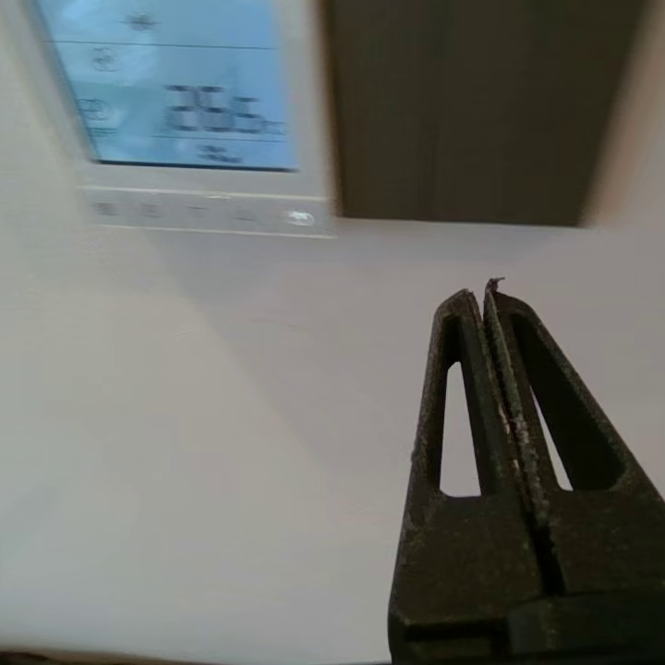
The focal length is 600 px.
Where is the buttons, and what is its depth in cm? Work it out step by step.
Position in the image: (204, 212)
Endpoints: (86, 206), (328, 218)
Size in pixels = sqrt((328 - 86)**2 + (218 - 206)**2) = 242 px
Actual size ~ 8.1 cm
Distance = focal length * actual size / size in pixels = 600 * 8.1 / 242 = 20.1 cm
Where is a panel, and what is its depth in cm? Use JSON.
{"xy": [176, 92], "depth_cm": 16.8}
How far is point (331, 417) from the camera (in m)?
0.29
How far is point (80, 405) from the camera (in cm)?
30.0
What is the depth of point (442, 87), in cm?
16.7
